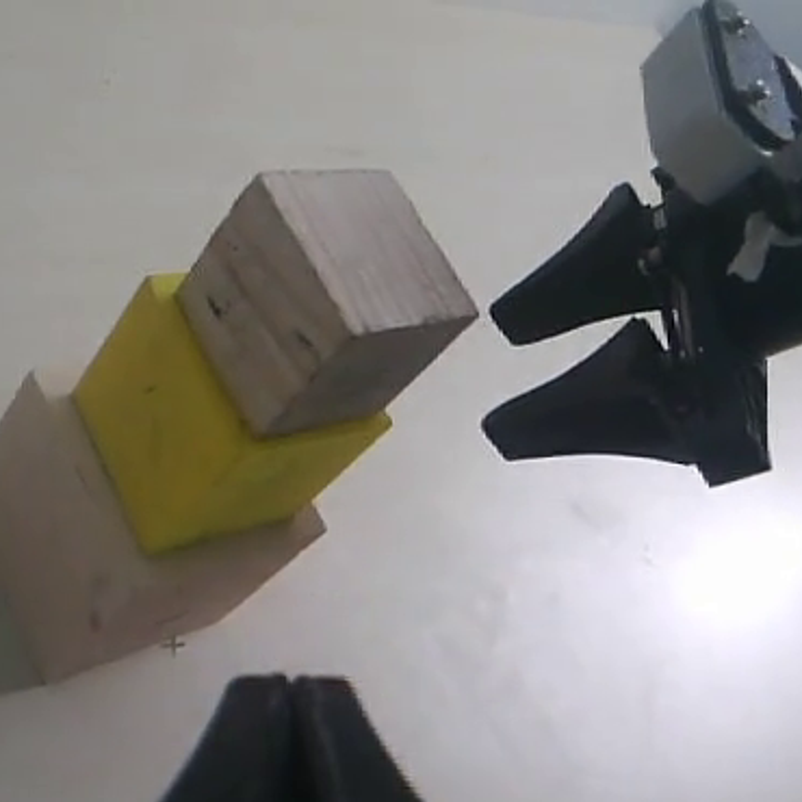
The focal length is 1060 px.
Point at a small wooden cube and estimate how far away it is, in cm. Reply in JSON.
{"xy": [324, 298], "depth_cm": 25.4}
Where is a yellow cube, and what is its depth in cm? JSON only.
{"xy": [193, 477], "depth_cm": 29.4}
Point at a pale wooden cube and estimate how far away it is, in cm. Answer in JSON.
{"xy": [92, 601], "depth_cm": 33.1}
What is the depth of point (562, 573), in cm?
53.6
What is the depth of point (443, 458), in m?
0.532
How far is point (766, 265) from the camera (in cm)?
31.8
